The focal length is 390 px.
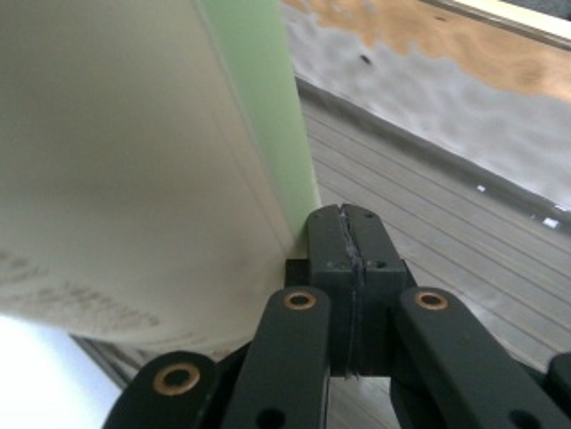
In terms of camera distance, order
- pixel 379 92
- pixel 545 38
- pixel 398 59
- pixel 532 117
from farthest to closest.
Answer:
pixel 379 92 > pixel 398 59 > pixel 532 117 > pixel 545 38

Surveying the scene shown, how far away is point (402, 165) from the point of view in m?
0.189

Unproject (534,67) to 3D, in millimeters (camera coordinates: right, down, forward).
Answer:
(84, -49, 125)

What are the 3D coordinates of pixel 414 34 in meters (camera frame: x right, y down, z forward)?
(0.050, -0.069, 0.147)

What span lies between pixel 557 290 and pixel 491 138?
69mm

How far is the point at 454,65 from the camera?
0.146m

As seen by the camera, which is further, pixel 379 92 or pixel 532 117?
pixel 379 92

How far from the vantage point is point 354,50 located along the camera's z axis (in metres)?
0.178

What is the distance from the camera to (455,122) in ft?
0.560

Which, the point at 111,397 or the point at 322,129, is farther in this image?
the point at 322,129

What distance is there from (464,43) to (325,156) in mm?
84

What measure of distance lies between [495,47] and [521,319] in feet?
0.341

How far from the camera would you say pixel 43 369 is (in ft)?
0.583

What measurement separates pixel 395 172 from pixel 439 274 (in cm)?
5.4

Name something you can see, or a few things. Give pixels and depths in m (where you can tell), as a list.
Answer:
- green bottle [259,99]
- tray [464,260]: 0.164 m

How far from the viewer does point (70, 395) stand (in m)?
0.170

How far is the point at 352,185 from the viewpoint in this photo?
19.0cm

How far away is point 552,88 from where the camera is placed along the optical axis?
12.6 centimetres
